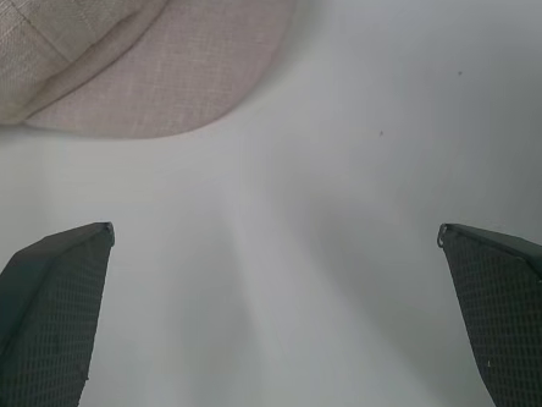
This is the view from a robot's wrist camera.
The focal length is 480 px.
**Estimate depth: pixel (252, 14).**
~0.236 meters

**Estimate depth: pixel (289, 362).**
~0.174 meters

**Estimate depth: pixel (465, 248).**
~0.098 meters

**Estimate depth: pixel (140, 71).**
~0.220 meters

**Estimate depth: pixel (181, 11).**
~0.229 meters

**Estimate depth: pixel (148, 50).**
~0.222 meters

